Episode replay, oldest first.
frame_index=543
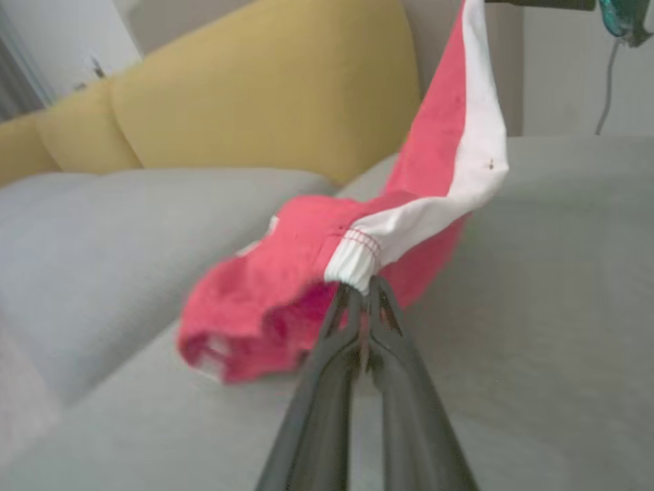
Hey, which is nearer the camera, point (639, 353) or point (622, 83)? point (639, 353)
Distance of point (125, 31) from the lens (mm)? 1555
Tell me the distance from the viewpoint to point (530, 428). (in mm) 148
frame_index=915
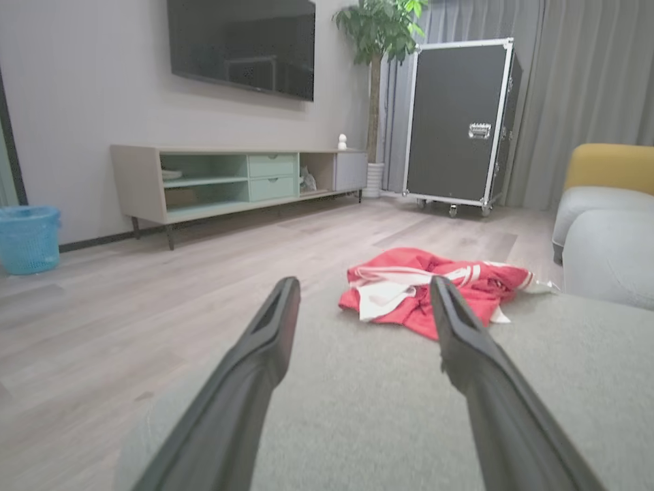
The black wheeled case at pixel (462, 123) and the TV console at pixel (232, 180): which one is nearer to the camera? TV console
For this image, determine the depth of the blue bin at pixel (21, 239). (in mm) 1414
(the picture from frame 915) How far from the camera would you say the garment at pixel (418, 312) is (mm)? 379
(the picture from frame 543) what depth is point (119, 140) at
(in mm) 1426
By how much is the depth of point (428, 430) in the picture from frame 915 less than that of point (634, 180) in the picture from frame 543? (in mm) 77
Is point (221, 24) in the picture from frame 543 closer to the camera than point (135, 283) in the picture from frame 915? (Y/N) Y
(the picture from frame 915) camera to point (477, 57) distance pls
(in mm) 2352
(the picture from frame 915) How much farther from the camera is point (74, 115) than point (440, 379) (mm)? 1375
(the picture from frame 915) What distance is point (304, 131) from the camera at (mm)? 2958
